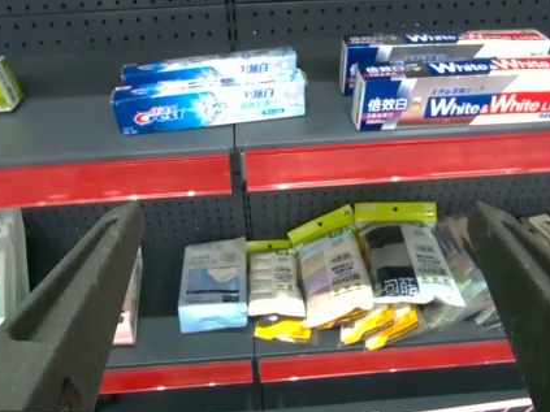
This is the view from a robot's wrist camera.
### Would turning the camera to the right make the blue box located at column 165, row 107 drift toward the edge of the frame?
yes

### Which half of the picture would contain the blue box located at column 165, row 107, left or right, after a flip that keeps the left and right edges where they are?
left

